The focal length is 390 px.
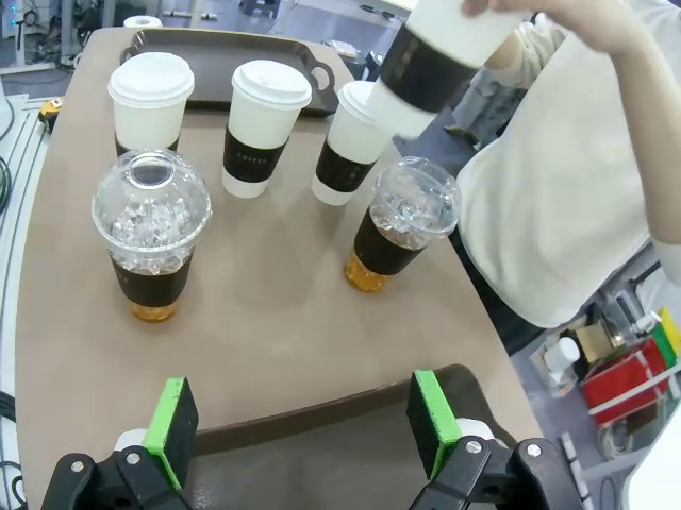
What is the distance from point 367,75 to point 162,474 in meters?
2.518

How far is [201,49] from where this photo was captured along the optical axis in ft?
2.174

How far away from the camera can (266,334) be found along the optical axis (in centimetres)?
39.3

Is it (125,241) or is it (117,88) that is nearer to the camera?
(125,241)

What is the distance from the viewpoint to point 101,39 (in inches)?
23.12

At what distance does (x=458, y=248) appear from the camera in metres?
0.684

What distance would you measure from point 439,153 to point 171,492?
2.761 metres

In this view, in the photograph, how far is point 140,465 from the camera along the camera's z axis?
7.5 cm

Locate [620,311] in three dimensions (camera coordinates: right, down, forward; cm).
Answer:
(143.9, 23.5, 159.5)

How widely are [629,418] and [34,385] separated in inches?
108.27

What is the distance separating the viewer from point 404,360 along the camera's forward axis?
0.437m

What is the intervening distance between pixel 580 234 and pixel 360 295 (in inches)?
13.17

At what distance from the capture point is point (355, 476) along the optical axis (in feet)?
1.100

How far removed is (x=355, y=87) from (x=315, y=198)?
6.69 inches

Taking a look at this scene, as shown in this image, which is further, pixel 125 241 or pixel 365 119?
pixel 365 119

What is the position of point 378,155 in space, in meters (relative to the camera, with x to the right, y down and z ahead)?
(0.048, -0.142, 0.478)

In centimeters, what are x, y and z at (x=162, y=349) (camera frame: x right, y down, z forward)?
(-17.3, 8.1, 34.1)

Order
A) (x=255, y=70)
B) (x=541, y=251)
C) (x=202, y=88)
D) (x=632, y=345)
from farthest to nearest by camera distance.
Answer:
(x=632, y=345), (x=202, y=88), (x=541, y=251), (x=255, y=70)

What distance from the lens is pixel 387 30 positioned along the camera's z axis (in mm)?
4065

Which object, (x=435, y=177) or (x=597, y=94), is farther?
(x=597, y=94)

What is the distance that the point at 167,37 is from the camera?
0.630 meters

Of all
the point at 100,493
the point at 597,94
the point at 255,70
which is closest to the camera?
the point at 100,493

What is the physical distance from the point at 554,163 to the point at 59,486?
1.960 ft
